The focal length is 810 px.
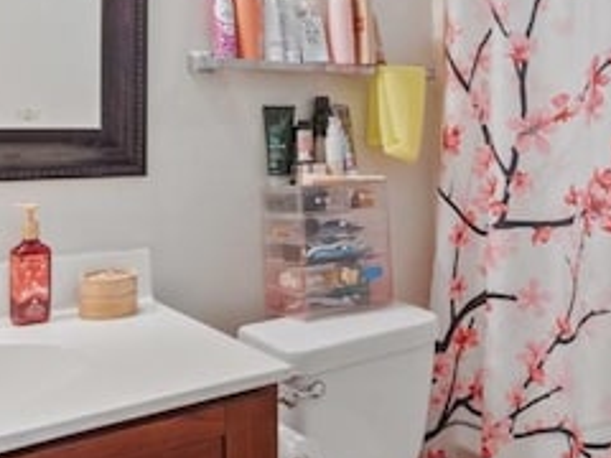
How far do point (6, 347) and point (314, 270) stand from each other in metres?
0.59

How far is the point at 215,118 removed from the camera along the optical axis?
1.71 m

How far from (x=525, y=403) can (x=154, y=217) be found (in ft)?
2.87

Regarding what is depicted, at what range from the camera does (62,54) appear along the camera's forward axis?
1542 mm

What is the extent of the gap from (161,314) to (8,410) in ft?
1.50

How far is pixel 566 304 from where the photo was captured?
5.39 ft

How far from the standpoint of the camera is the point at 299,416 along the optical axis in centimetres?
155

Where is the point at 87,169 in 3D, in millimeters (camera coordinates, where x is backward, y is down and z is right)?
(-1578, -117, -395)

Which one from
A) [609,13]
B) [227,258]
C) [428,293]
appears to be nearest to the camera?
[609,13]

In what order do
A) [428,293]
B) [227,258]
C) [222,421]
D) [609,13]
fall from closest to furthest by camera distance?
[222,421]
[609,13]
[227,258]
[428,293]

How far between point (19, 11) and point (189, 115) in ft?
1.19

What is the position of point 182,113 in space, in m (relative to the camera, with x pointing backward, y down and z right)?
(-1.67, -0.24, -0.24)

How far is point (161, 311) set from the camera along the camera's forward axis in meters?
1.57

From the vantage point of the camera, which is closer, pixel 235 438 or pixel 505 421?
pixel 235 438

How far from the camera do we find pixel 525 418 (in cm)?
176

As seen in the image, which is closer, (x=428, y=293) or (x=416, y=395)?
(x=416, y=395)

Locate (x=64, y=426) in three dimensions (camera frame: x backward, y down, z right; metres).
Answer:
(-1.07, 0.23, -0.28)

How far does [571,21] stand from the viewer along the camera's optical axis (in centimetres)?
157

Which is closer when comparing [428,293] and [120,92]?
[120,92]

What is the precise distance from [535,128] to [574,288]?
346 millimetres

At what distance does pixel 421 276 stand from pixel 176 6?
90 cm

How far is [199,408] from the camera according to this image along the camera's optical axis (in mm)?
1173

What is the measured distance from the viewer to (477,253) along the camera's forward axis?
1.85 meters
